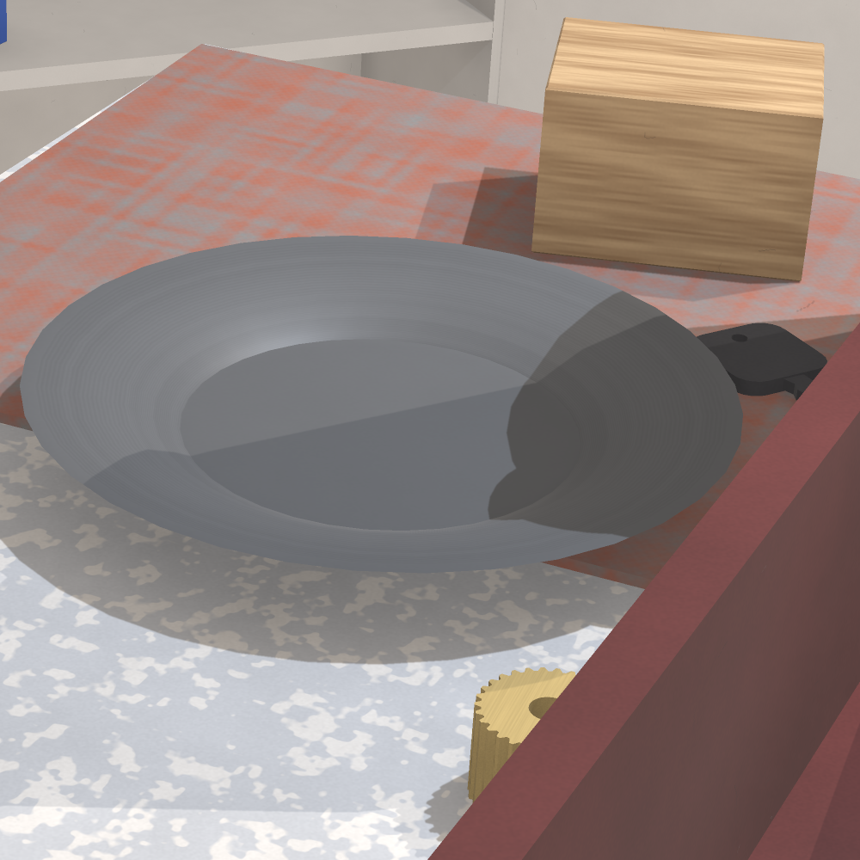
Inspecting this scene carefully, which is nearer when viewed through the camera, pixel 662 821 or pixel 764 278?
pixel 662 821

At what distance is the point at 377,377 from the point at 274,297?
35 millimetres

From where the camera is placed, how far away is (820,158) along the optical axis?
181.2cm

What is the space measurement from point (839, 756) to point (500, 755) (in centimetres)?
6.5

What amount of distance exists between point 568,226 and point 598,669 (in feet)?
1.014

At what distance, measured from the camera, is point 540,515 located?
1.820ft

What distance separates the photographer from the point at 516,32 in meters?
1.875

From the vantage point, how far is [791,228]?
2.223 feet

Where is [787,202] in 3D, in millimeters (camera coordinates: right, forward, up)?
(87, 674, 55)

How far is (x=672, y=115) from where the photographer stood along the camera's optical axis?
0.668m

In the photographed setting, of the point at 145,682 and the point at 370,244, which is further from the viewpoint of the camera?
the point at 370,244

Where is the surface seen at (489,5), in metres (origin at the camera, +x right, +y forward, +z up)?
(0.040, 1.876, 0.286)

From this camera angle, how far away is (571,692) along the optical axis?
38.2 centimetres

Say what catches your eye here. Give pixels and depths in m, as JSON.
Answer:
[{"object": "plate", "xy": [381, 404], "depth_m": 0.605}, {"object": "key", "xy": [764, 359], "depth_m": 0.637}]

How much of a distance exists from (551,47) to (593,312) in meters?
1.257

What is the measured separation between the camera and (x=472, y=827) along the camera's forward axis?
35.3 cm

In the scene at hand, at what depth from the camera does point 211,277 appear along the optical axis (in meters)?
0.636

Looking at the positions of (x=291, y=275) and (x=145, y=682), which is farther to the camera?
(x=291, y=275)
